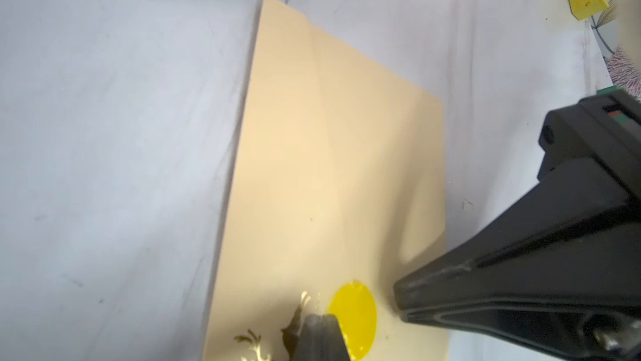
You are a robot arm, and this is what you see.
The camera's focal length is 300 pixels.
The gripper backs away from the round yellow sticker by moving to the left.
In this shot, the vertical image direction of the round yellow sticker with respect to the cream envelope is down.
